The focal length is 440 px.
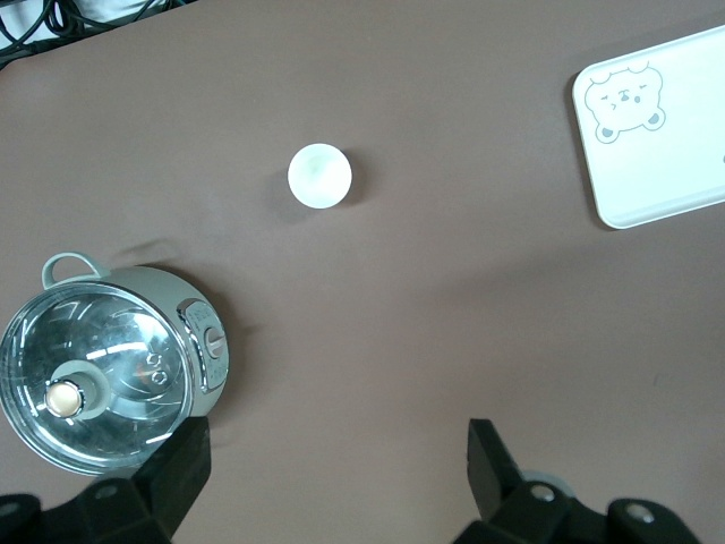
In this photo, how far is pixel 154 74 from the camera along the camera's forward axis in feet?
1.969

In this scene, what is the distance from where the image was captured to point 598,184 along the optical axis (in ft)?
1.951

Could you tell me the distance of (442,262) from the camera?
0.621m

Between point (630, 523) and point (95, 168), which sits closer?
point (630, 523)

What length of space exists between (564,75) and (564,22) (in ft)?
0.221

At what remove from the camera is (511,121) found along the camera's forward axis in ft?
1.946

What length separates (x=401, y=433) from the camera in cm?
65.7

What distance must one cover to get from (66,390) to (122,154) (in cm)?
33.1

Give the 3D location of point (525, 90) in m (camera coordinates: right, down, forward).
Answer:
(0.214, -0.251, 0.587)

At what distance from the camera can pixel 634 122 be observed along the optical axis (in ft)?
1.920

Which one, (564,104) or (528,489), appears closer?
(528,489)

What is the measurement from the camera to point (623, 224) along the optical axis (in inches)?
23.44

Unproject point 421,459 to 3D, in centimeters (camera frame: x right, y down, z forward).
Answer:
(8.4, 27.6, 66.1)

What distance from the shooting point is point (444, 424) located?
65.2 cm

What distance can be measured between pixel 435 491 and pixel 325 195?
471 millimetres

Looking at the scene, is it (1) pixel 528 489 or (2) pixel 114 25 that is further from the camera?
(2) pixel 114 25

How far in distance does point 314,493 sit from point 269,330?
266mm

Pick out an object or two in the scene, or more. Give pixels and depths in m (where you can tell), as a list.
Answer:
- tray [657,129]: 0.585 m
- cooker [108,367]
- cup [320,175]: 0.568 m
